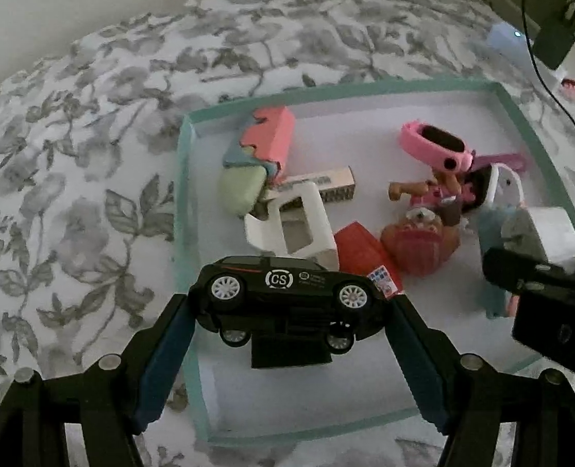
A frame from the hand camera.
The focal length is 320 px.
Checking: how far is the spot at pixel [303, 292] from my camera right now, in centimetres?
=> 10.5 centimetres
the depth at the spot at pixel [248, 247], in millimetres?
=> 211 millimetres
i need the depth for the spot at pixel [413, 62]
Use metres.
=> 0.282 metres
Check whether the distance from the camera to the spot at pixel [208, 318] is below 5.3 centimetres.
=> No
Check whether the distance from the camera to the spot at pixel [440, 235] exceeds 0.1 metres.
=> Yes
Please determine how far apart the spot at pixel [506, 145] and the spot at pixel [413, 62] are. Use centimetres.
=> 13.2 centimetres
